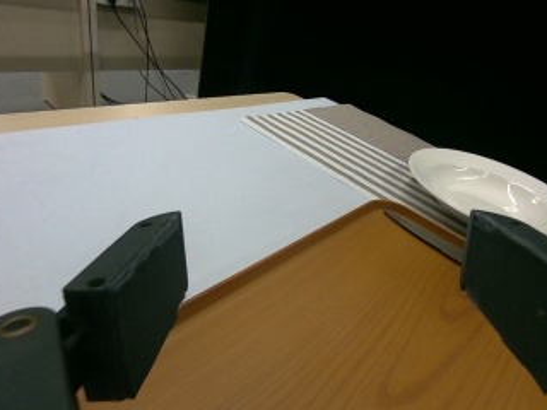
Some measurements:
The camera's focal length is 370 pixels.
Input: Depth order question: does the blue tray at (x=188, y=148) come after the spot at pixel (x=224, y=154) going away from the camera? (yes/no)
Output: Not in frame
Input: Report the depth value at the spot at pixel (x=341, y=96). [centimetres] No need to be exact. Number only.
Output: 103
